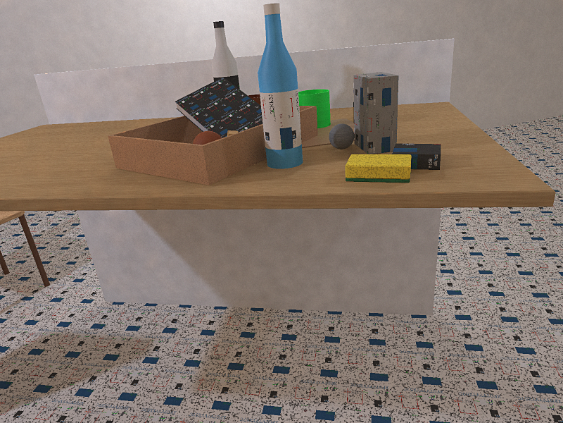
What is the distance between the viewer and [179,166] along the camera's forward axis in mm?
785

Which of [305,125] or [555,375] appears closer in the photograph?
[305,125]

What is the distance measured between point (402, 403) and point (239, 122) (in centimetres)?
106.9

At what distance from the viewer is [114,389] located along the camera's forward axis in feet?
4.954

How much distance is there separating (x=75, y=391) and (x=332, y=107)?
1429 millimetres

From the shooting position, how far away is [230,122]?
3.066 ft

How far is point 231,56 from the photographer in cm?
119.8

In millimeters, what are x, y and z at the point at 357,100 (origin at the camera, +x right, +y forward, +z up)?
(167, 876, 242)

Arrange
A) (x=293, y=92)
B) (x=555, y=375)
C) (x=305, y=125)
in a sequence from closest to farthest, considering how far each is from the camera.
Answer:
(x=293, y=92) < (x=305, y=125) < (x=555, y=375)

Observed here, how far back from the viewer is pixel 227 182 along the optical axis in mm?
766

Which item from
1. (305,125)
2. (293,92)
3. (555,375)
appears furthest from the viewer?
(555,375)

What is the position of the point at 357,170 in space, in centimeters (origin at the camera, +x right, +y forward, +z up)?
(13.3, 70.1, 7.1)

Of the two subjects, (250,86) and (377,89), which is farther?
(250,86)

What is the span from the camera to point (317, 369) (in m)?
1.516

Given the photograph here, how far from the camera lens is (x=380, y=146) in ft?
2.793

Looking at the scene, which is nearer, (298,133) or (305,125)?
(298,133)

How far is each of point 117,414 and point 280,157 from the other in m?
1.161

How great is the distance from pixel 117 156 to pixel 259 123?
328 millimetres

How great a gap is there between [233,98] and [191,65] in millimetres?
605

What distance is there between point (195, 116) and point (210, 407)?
101.3cm

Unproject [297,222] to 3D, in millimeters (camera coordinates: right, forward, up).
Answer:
(66, 1670, -45)

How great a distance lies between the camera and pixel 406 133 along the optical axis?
3.261 feet

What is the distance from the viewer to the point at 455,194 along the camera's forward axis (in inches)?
24.83
